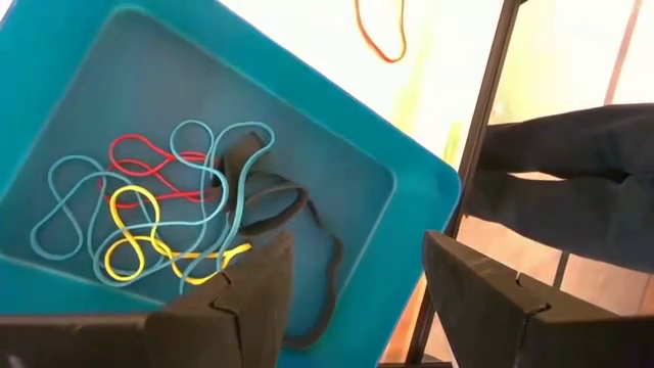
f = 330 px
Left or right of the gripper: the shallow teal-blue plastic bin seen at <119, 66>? left
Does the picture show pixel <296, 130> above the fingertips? yes
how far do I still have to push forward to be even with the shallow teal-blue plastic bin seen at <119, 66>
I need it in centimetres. 11.4 centimetres
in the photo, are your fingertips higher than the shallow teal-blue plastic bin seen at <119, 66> no
